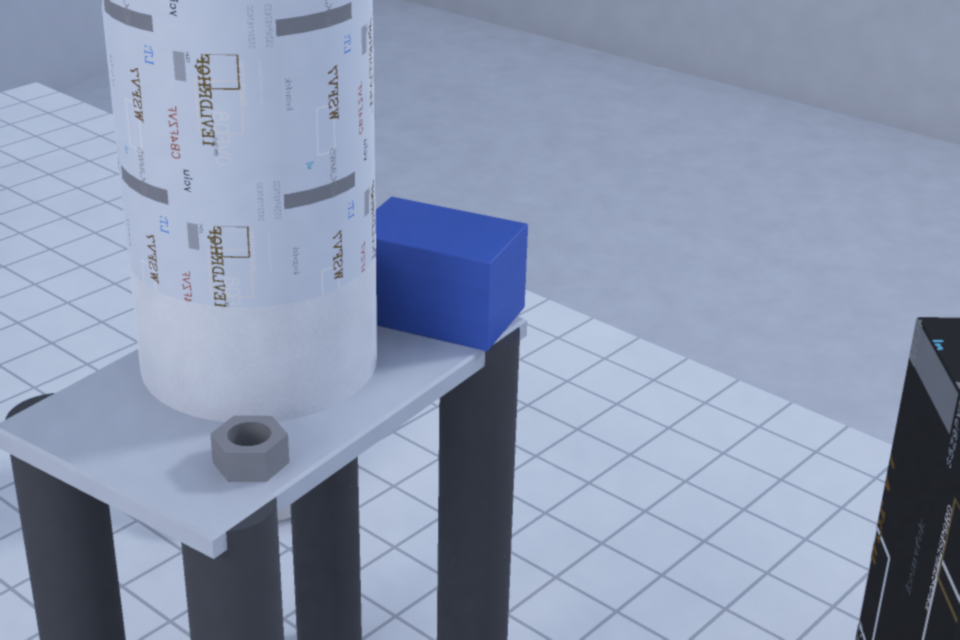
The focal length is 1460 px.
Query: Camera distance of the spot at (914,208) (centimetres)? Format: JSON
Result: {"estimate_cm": 289.3}
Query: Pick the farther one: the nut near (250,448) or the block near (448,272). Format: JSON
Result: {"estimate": "block"}
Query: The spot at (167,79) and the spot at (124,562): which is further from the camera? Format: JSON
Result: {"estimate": "spot at (124,562)"}
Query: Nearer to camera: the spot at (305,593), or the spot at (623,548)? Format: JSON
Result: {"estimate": "spot at (305,593)"}
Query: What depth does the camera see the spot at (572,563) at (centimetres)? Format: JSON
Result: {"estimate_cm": 67.6}
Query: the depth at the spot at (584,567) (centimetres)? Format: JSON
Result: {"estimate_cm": 67.3}
